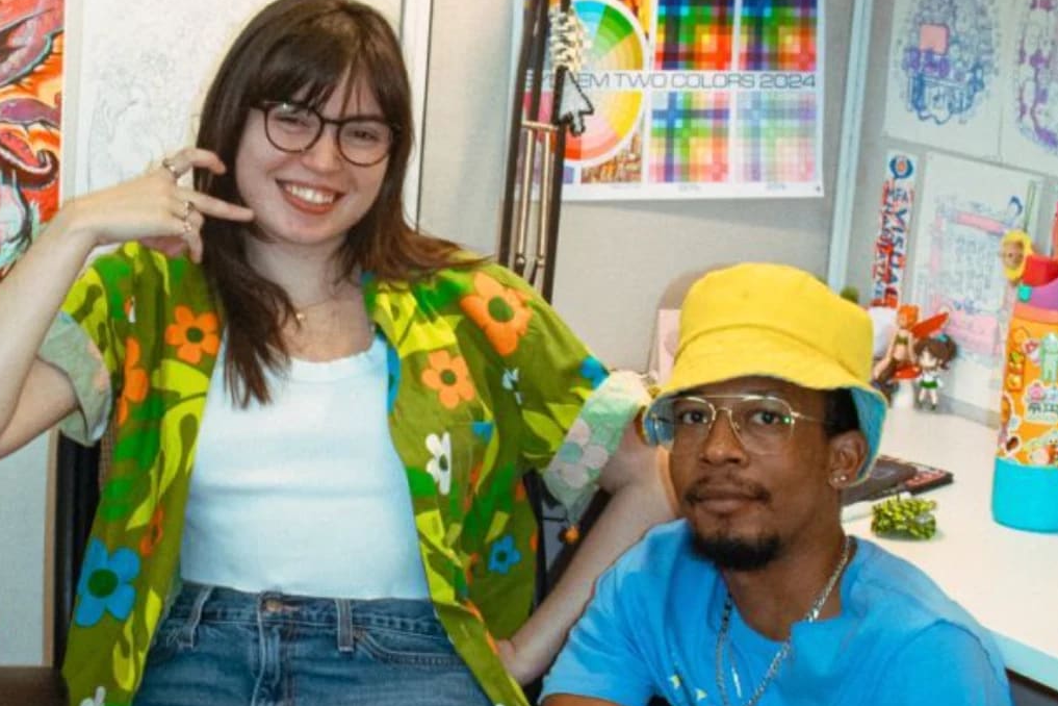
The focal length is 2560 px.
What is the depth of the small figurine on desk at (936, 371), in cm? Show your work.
Opposite edges: (945, 331), (924, 410)
True size ≈ 8.9 cm
Size in the image = √((945 − 924)² + (410 − 331)²) = 82 px
Depth = focal length × true size ÷ size in the image = 2560 × 8.9 ÷ 82 = 277.9 cm
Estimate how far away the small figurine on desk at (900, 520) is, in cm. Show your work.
Opposite edges: (870, 518), (937, 518)
True size ≈ 6.2 cm
Size in the image = 937 − 870 = 67 px
Depth = focal length × true size ÷ size in the image = 2560 × 6.2 ÷ 67 = 236.9 cm
